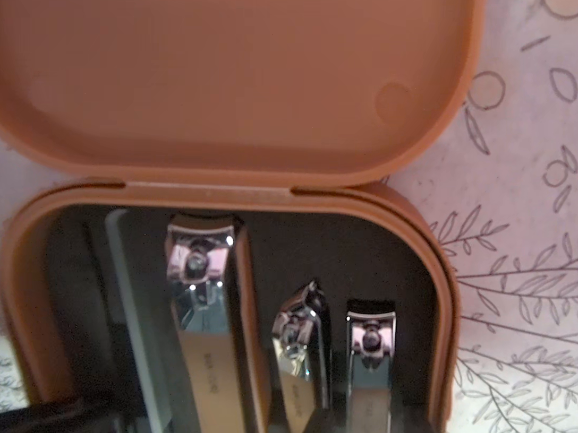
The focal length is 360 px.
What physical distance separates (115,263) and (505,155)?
10.0 centimetres

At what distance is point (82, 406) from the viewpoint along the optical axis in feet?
0.35

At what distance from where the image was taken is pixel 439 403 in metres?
0.08

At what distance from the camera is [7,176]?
11.5 cm

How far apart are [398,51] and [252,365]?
8.0 cm

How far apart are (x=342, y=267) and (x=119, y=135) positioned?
57 millimetres

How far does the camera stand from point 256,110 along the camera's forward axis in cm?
8.2

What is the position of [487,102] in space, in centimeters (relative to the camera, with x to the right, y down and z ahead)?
(4.7, -2.5, 7.8)

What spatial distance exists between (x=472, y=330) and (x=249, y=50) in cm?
9.0

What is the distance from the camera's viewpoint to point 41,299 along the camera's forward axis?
10.5cm

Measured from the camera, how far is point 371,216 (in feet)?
0.24

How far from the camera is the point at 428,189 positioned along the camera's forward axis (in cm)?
8.7

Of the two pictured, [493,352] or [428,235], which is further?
[493,352]

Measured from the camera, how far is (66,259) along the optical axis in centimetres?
10.2

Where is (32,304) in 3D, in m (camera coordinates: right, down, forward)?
(-0.061, 0.021, 0.103)

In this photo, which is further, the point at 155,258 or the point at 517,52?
the point at 155,258

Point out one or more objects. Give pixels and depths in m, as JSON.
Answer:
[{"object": "open brown case", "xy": [443, 302], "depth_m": 0.073}, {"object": "small nail clipper", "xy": [371, 351], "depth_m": 0.087}, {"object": "grey nail file", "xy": [137, 313], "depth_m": 0.102}]
